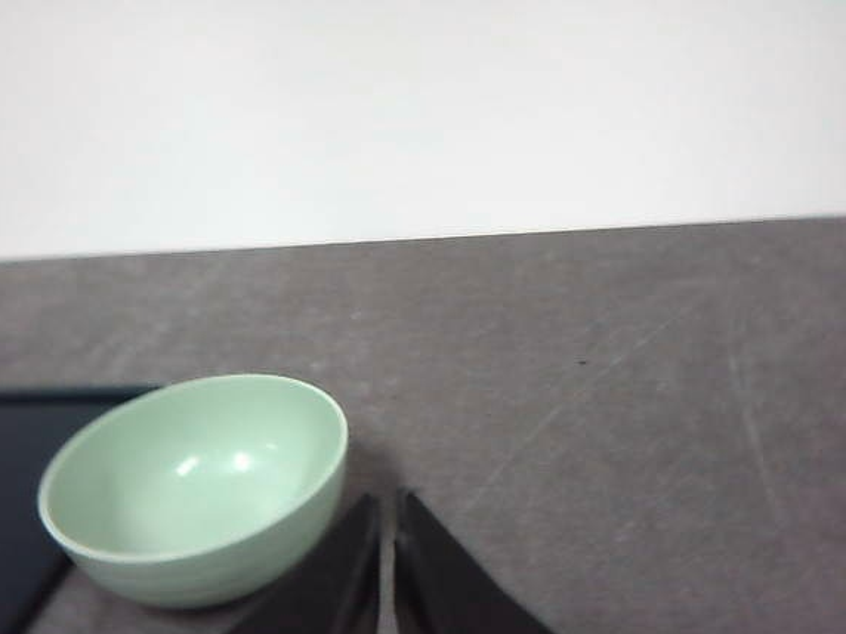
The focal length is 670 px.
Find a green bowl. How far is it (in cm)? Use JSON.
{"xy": [194, 485], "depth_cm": 36.6}
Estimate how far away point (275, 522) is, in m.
0.26
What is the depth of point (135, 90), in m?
0.68
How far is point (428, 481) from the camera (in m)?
0.36
